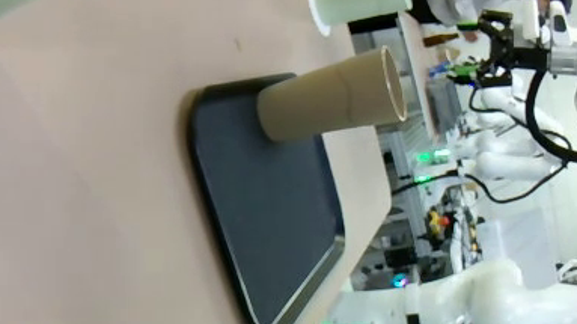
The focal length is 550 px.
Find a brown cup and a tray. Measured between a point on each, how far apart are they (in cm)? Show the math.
Brown cup: at (333, 95), depth ≈ 58.0 cm
Tray: at (265, 210), depth ≈ 59.9 cm
Offset in the image plane ≈ 14.3 cm
Depth offset = 59.9 - 58.0 = 1.9 cm
Distance = √(offset in the image plane² + depth offset²) = √(14.3² + 1.9²) = 14.4 cm
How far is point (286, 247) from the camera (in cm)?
63.3
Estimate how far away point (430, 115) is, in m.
2.368
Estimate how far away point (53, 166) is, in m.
0.318
